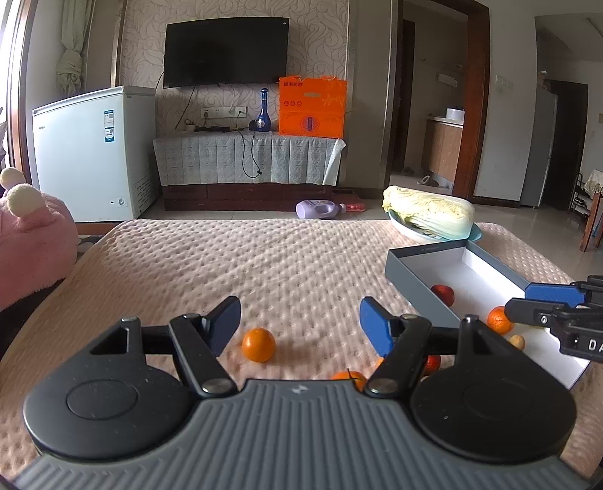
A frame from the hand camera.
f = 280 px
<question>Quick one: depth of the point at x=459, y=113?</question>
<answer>Around 8.7 ft.</answer>
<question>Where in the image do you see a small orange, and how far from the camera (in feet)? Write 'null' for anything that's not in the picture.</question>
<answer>x=258, y=344, 0.8 ft</answer>
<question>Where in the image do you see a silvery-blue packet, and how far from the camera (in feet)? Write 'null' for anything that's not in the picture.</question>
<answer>null</answer>
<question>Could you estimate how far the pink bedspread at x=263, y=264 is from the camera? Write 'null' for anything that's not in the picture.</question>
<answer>Around 1.4 ft.</answer>
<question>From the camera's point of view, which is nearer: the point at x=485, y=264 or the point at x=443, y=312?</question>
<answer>The point at x=443, y=312.</answer>
